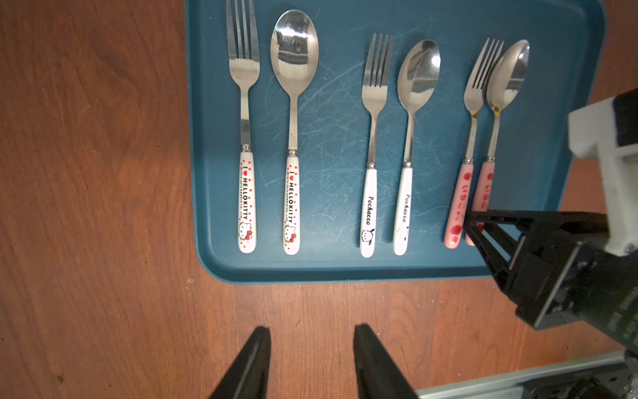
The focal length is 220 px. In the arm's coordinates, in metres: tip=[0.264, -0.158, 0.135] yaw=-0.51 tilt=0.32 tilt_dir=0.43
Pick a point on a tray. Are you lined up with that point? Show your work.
Tray: pixel (561, 27)
Spot straight below the gripper: (293, 236)
Offset right in the image ≈ 0.262 m
Offset up in the image ≈ 0.176 m
Image right, in the arm's axes = (cos(yaw), sin(yaw)) = (cos(-0.51), sin(-0.51)) = (0.873, -0.488)
Image up, in the arm's axes = (-sin(yaw), cos(yaw)) = (0.488, 0.873)
Move = offset right × image right + offset up × image up = 0.262 × (0.873, -0.488) + 0.176 × (0.488, 0.873) = (0.315, 0.026) m
New position = tip + move = (0.264, -0.158) + (0.315, 0.026) = (0.579, -0.132) m
Length of the move = √(0.315² + 0.026²) = 0.316 m
Lined up (within 0.02 m)? 0.316 ≥ 0.02, so no
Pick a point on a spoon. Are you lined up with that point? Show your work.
Spoon: pixel (293, 42)
Spot straight below the gripper: (293, 236)
Offset right in the image ≈ 0.004 m
Offset up in the image ≈ 0.141 m
Image right, in the arm's axes = (cos(yaw), sin(yaw)) = (cos(-0.51), sin(-0.51)) = (0.873, -0.488)
Image up, in the arm's axes = (-sin(yaw), cos(yaw)) = (0.488, 0.873)
Move = offset right × image right + offset up × image up = 0.004 × (0.873, -0.488) + 0.141 × (0.488, 0.873) = (0.072, 0.121) m
New position = tip + move = (0.264, -0.158) + (0.072, 0.121) = (0.336, -0.037) m
Length of the move = √(0.072² + 0.121²) = 0.141 m
Lined up (within 0.02 m)? 0.141 ≥ 0.02, so no
